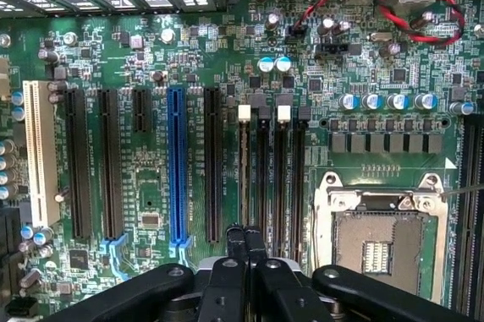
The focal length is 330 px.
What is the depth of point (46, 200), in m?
0.193
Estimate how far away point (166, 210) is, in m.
0.203
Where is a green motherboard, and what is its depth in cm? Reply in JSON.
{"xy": [134, 60], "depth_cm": 19.4}
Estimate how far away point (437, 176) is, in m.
0.185
